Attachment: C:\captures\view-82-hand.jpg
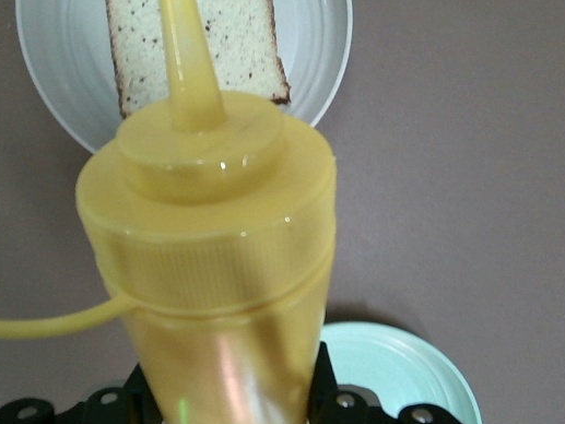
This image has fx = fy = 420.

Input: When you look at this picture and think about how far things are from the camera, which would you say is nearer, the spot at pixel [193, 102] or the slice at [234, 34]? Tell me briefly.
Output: The nearer one is the spot at pixel [193, 102].
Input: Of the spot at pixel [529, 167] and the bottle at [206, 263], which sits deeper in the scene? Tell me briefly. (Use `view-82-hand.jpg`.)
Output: The spot at pixel [529, 167].
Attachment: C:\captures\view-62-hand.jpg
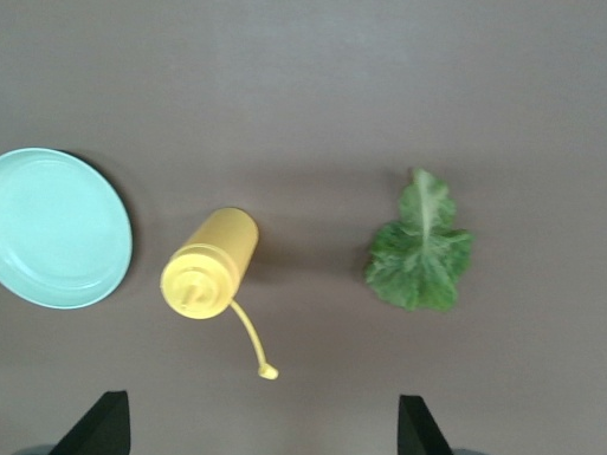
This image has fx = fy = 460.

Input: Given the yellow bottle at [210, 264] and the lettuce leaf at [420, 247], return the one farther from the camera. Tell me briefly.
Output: The more distant is the lettuce leaf.
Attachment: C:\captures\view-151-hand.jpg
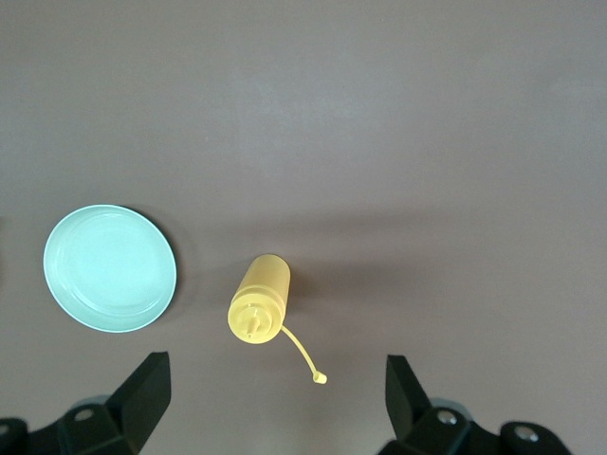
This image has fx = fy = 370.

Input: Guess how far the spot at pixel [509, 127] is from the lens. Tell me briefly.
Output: It's about 0.522 m away.
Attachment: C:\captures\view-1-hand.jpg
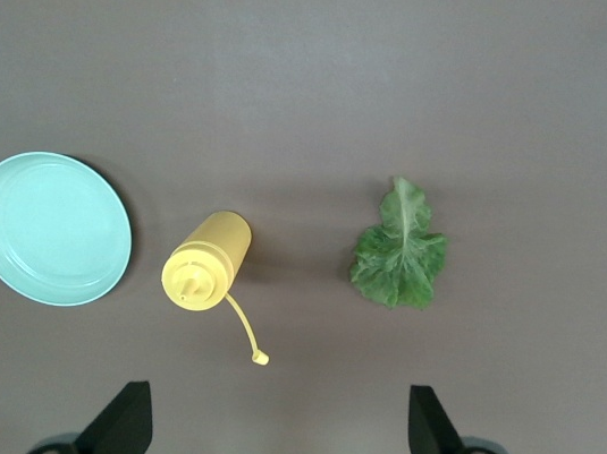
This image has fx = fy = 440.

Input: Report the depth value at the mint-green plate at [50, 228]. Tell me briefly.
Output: Around 0.568 m.
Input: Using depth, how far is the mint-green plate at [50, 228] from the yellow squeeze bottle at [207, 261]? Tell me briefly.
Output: Roughly 0.291 m in a straight line.
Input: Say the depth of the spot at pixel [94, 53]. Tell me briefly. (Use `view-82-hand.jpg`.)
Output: Somewhere near 0.262 m.
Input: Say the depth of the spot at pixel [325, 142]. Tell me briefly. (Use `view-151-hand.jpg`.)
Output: Close to 0.529 m.
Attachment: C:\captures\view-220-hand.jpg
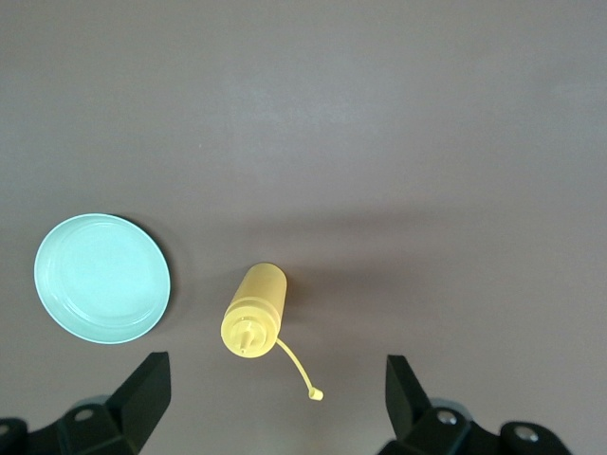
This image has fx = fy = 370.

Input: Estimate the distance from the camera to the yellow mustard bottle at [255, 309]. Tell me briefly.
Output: Estimated at 0.389 m.
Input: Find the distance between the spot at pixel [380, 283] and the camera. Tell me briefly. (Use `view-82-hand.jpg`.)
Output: I'd say 0.312 m.
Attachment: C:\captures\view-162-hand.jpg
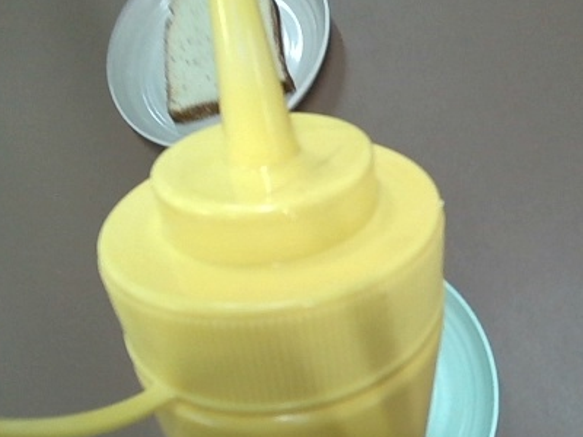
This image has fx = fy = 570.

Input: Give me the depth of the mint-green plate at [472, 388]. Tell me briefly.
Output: The mint-green plate at [472, 388] sits about 0.343 m away.
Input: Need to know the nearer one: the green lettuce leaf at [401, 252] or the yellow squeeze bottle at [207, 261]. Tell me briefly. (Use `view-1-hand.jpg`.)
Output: The yellow squeeze bottle sits closer.
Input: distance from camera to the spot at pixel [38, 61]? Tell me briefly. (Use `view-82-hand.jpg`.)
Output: The camera is 0.250 m from the spot at pixel [38, 61].
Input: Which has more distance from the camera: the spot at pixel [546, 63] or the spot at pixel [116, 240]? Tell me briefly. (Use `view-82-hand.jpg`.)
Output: The spot at pixel [546, 63].
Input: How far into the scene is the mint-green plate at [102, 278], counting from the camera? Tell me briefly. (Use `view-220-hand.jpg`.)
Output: About 0.551 m.
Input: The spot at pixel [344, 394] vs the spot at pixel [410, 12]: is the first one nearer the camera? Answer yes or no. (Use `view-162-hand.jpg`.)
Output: yes
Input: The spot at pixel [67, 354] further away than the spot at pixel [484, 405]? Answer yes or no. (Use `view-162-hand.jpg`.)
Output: yes
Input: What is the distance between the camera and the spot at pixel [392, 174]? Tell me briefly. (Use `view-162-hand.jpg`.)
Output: Estimated at 0.095 m.
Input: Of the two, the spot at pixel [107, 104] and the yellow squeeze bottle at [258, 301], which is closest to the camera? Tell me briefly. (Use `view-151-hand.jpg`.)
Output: It's the yellow squeeze bottle at [258, 301].
